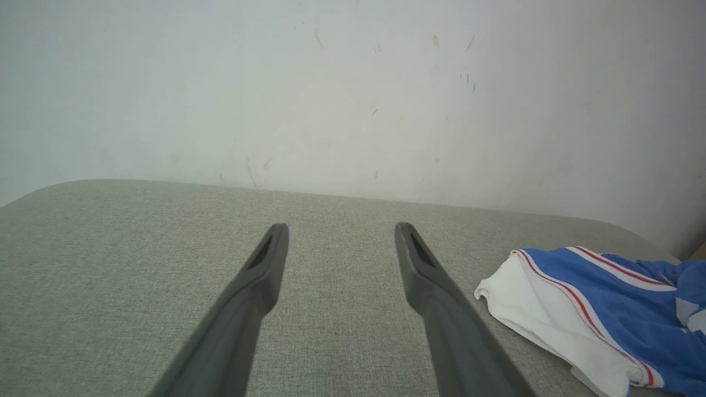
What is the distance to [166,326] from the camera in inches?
7.84

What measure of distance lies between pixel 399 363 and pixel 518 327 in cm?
11.6

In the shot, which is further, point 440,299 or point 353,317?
point 353,317

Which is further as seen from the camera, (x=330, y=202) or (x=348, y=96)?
(x=348, y=96)

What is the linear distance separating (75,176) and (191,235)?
45.3cm

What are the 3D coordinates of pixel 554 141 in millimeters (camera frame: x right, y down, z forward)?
(442, -110, 586)

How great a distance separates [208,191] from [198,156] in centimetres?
16.9

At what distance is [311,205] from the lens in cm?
40.5

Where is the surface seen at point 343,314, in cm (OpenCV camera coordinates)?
(-0.6, 10.3, 22.9)

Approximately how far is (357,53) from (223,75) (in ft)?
0.771

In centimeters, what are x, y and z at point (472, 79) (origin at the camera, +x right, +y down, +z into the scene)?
(22.6, -21.0, 50.8)

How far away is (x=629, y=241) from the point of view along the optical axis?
47.9cm

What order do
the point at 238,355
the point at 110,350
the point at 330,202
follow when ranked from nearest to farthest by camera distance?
the point at 238,355
the point at 110,350
the point at 330,202

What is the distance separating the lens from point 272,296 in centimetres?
8.5

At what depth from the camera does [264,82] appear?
48.3cm

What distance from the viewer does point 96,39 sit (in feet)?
1.395

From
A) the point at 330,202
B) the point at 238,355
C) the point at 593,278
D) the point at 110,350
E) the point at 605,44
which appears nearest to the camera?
the point at 238,355

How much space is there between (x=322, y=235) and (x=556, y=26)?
1.815ft

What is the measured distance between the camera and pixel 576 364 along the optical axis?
0.201m

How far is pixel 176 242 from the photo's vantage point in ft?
0.931

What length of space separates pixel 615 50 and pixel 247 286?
748 mm

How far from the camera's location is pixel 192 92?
1.575ft

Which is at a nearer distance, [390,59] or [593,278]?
[593,278]
